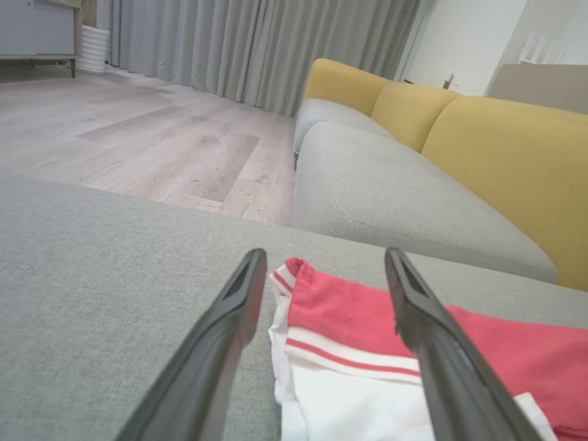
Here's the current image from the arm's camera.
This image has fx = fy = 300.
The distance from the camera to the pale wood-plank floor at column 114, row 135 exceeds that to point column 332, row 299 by 53.5 inches.
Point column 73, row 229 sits 10.4 inches from the camera.
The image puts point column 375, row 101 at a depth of 100.0 inches.
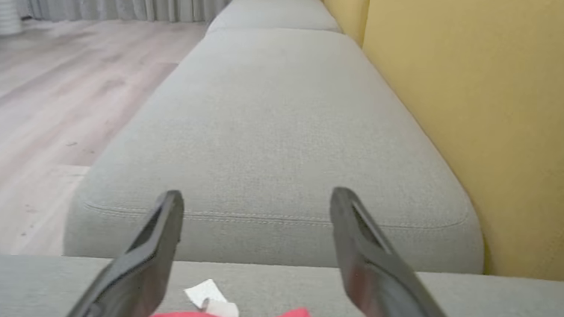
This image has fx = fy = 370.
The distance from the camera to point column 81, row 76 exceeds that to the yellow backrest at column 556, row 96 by 58.9 inches.
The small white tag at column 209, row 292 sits 11.7 inches from the camera.
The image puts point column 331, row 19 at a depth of 64.5 inches.
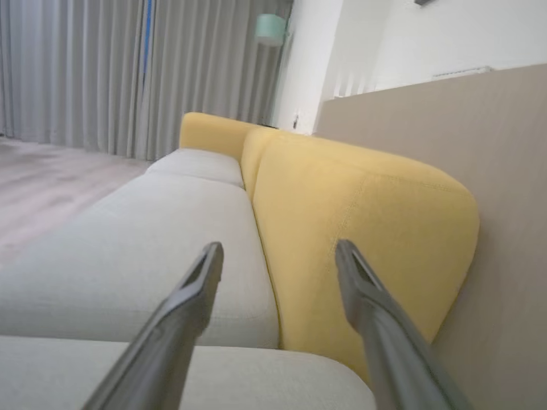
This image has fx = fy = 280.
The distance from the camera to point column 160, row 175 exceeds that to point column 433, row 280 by 34.7 inches.
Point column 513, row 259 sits 18.2 inches from the camera.
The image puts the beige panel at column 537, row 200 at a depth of 17.5 inches.
